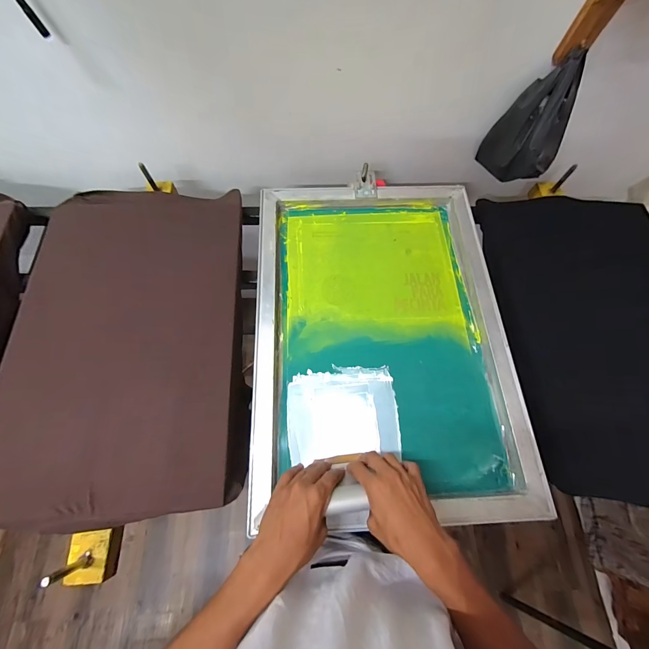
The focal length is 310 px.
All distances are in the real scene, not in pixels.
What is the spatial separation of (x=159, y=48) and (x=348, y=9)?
0.38 m

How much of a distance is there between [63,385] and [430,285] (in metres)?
0.72

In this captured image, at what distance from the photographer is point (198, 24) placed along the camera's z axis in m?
0.58

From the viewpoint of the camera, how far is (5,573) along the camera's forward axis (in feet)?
3.67

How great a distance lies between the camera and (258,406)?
52.0cm

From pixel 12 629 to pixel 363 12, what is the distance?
6.734ft

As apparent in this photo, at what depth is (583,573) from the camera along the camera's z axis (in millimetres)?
1185

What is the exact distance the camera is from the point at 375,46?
0.61 m

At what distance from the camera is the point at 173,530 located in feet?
3.90

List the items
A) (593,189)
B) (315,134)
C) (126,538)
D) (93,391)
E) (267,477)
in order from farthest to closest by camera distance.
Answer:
(126,538) → (593,189) → (315,134) → (93,391) → (267,477)

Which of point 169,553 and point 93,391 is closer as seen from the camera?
point 93,391

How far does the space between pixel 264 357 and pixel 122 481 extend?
0.30 meters

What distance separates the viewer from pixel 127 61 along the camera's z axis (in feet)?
2.06

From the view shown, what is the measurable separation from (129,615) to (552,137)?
75.45 inches

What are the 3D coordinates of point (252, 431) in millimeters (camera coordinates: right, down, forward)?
(-119, 177, 504)

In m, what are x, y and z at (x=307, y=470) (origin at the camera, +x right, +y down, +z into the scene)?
(-0.023, 0.203, 0.426)

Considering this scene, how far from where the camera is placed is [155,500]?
49.0 cm

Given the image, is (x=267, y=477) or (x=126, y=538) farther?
(x=126, y=538)

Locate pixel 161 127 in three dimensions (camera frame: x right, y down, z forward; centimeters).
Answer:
(-39.8, -48.0, 74.8)

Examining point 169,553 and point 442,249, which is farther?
point 169,553

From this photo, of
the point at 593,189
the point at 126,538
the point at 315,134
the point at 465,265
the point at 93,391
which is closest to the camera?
the point at 93,391

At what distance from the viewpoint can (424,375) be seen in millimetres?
571

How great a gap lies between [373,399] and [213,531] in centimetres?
108.0
